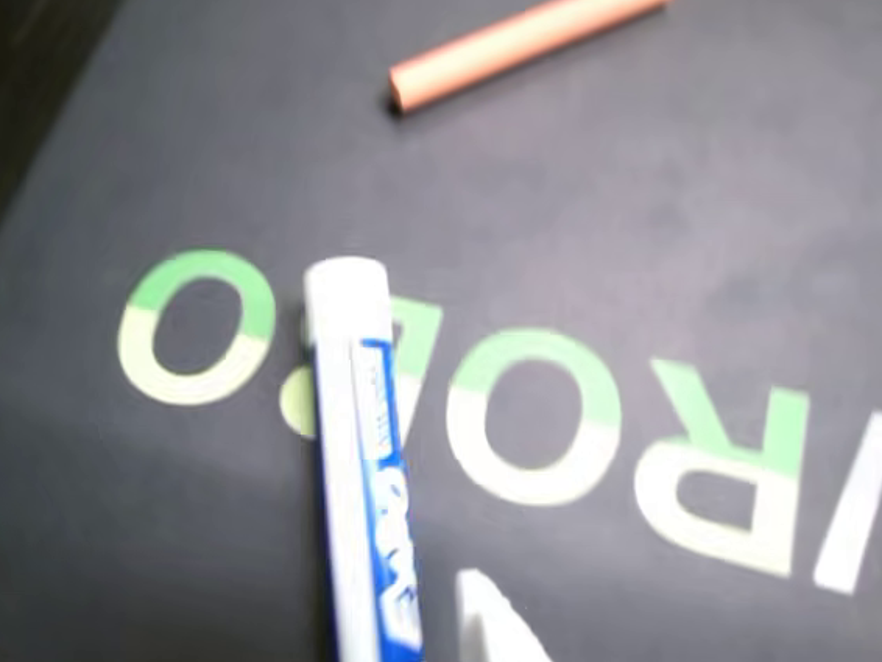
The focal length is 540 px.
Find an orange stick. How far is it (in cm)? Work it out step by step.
Pixel: (535, 33)
Edge pixels: (525, 11), (543, 54)
Apparent size = sqrt((543 - 525)^2 + (54 - 11)^2) = 47 px
Physical size ≈ 1.2 cm
Depth = focal length * physical size / apparent size = 540 * 1.2 / 47 = 13.8 cm
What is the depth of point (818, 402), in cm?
12.0
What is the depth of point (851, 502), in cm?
11.4
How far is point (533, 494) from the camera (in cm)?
11.9
